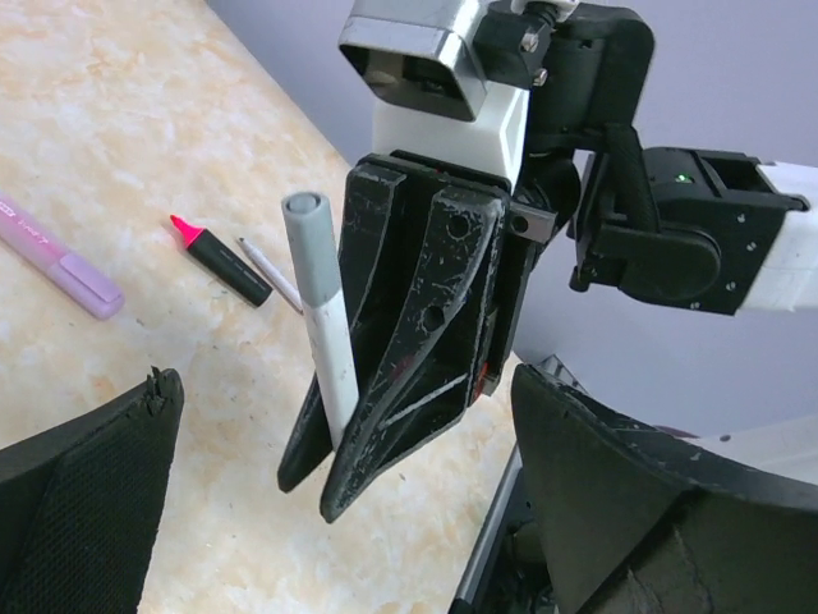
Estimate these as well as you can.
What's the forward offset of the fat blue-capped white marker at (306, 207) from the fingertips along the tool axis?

approximately 2.5 cm

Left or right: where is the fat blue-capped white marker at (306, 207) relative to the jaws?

left

